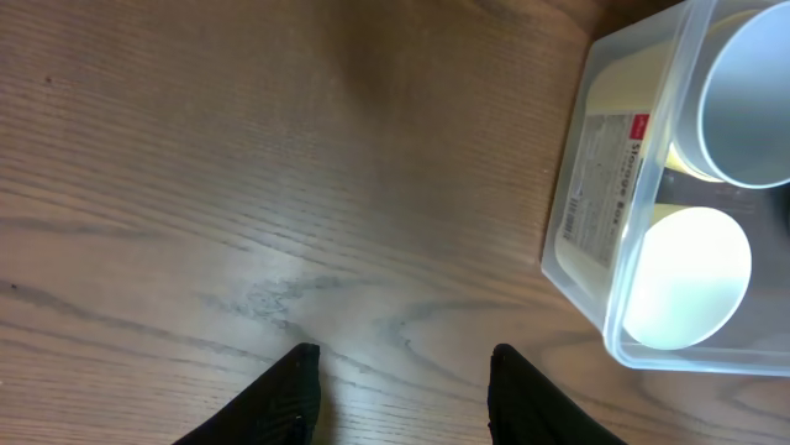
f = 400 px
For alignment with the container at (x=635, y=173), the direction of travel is right.
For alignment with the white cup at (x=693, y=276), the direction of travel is right.
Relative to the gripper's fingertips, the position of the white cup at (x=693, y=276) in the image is higher.
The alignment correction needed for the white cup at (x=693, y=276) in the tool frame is 152 mm right and 40 mm down.
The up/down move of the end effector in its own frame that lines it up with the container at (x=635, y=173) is 14 mm up.
